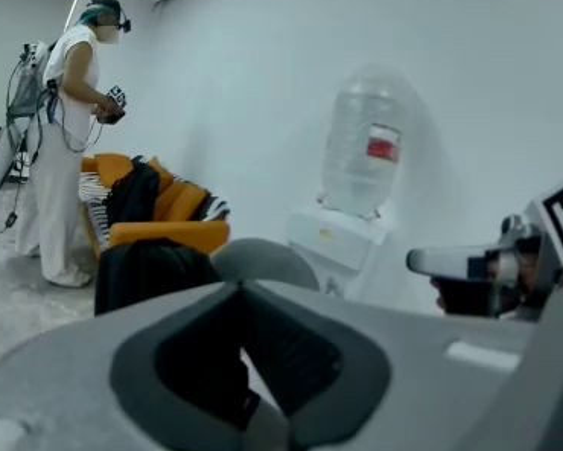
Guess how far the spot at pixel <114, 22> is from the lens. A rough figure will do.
Roughly 0.7 meters.
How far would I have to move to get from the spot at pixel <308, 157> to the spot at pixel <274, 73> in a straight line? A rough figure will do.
Roughly 0.5 meters.
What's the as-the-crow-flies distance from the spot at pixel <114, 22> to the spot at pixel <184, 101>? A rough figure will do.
Roughly 0.9 meters.
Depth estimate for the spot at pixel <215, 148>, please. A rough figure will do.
Roughly 1.4 meters.
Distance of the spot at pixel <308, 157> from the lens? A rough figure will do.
Roughly 1.1 meters.
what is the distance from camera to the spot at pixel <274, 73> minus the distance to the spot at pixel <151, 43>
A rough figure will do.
Roughly -0.8 meters.
